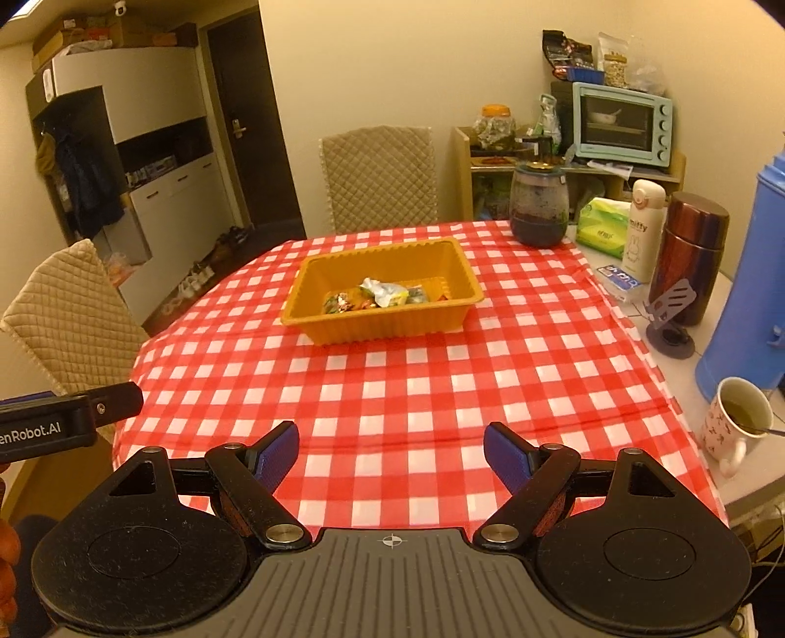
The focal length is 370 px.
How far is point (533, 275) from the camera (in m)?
0.62
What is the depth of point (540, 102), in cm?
118.2
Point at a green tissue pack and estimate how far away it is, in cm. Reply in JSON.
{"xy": [603, 218], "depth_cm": 65.0}
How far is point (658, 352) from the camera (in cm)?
43.1
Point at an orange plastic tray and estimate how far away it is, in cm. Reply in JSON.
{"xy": [434, 264], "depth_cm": 64.0}
